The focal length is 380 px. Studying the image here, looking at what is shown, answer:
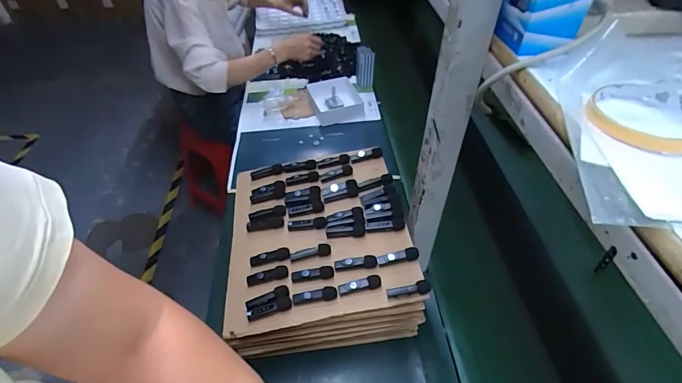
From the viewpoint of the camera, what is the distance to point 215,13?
3.718 ft

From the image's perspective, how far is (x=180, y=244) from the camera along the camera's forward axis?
167.2 cm

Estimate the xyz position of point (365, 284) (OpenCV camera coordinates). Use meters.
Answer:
(0.036, 0.136, 0.557)

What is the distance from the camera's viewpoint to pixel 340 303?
21.80 inches

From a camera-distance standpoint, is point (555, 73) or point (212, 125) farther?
point (212, 125)

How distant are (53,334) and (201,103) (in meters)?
1.19

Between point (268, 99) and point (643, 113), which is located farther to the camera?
point (268, 99)

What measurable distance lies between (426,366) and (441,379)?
2.9cm

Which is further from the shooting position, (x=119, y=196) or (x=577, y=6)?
(x=119, y=196)

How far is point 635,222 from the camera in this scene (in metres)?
0.22

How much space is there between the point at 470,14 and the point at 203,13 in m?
0.98

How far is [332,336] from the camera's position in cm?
60.0

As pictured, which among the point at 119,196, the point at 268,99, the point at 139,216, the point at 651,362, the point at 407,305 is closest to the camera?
the point at 407,305

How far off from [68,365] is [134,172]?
1925 mm

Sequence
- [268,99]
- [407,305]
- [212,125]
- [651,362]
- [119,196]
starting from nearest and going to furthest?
[407,305], [651,362], [268,99], [212,125], [119,196]

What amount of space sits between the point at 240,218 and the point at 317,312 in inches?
9.26

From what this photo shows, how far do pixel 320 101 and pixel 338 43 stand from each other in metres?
0.31

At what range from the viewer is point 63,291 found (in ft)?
0.83

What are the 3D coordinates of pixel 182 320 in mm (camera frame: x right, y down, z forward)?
(-149, 122, 359)

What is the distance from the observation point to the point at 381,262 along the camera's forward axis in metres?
0.58

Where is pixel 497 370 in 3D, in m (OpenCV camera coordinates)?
(0.274, 0.314, 0.667)

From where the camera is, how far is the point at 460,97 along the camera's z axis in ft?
1.44

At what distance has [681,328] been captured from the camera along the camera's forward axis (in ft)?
0.71
